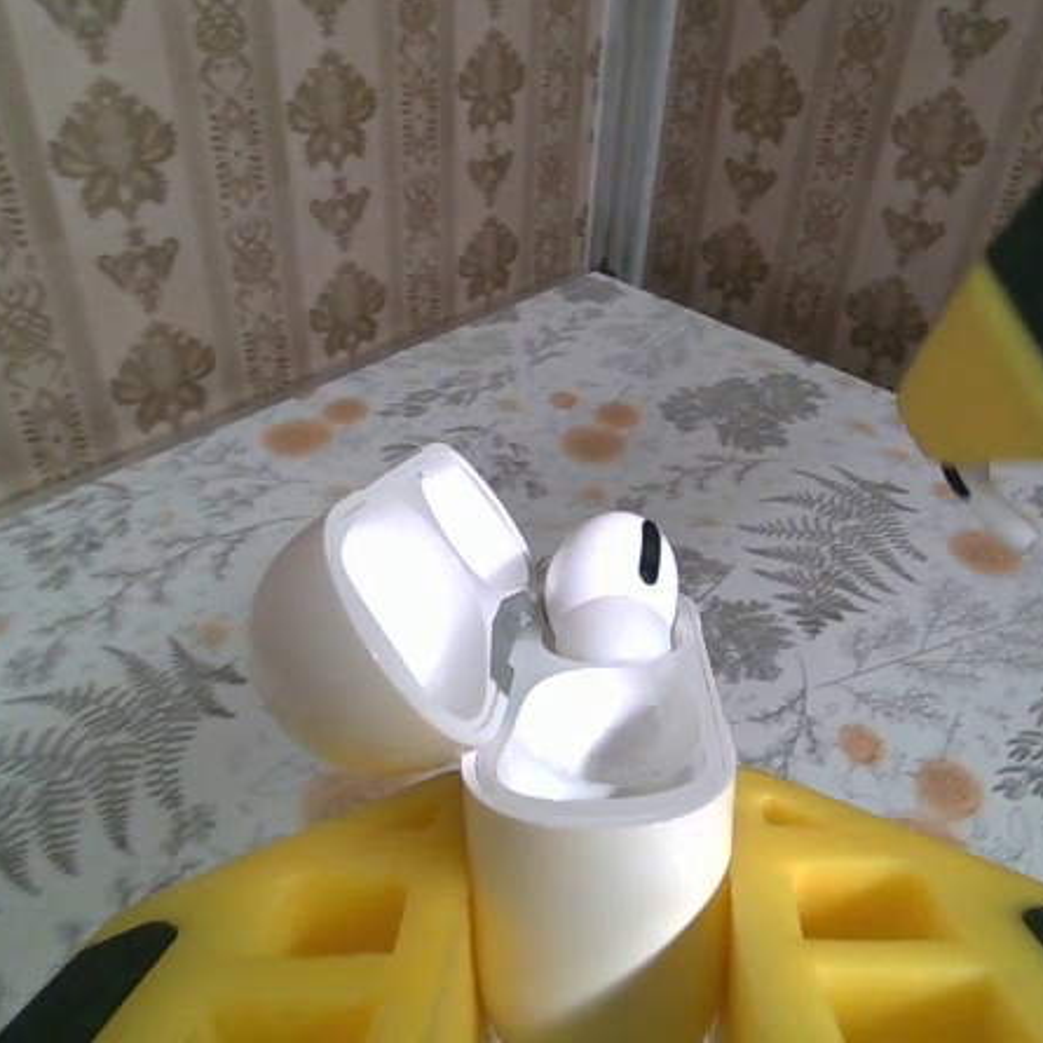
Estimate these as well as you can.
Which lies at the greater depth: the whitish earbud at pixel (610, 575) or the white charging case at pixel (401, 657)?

the whitish earbud

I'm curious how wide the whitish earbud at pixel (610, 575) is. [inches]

0.5 inches

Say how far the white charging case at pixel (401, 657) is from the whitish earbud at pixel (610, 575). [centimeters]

3.3 centimeters

